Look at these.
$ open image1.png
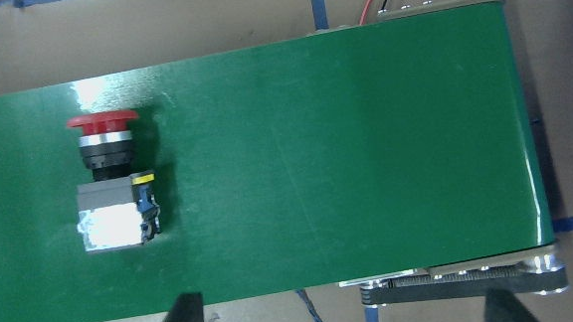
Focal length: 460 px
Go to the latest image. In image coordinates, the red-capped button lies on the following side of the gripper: left.
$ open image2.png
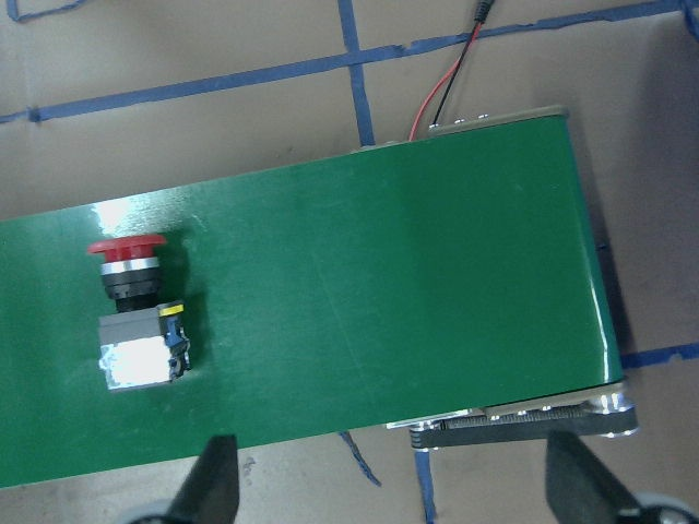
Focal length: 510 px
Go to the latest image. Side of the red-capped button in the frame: left.
